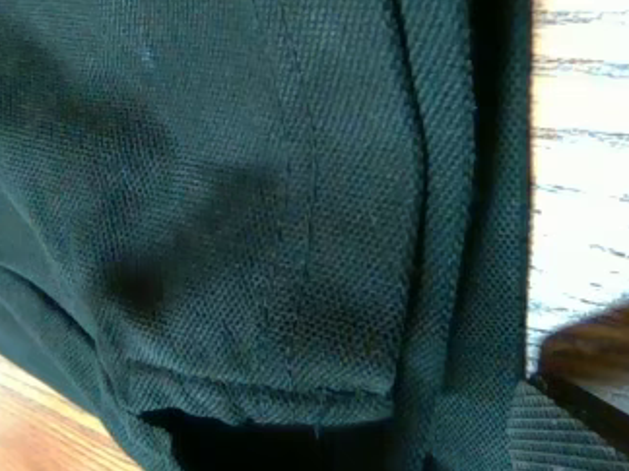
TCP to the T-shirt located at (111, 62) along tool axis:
3 centimetres.
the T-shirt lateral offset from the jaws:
Left by 2 centimetres.
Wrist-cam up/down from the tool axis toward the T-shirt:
Up.
